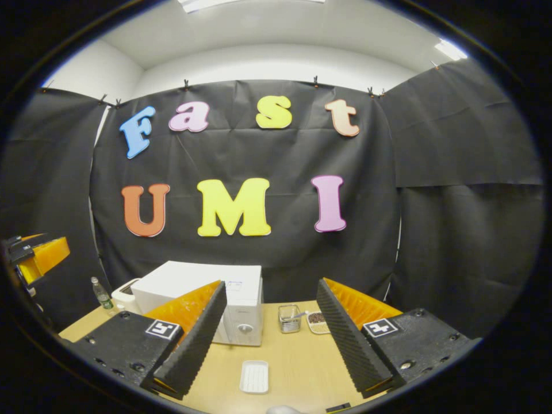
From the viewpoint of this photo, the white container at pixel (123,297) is 40.5 cm away.
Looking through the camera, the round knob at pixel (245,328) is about 38.8 cm away.
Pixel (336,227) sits 85.3 cm from the camera.
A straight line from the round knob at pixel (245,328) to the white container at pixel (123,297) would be 46.8 cm long.
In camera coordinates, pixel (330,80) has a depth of 88.6 cm.
